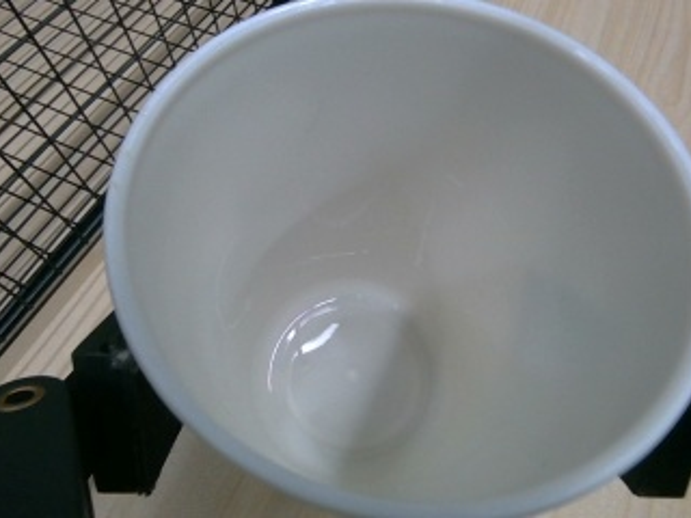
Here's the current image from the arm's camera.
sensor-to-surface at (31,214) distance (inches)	6.0
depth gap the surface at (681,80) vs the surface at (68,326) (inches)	2.5
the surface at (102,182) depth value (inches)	6.8
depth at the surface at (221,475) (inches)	5.2
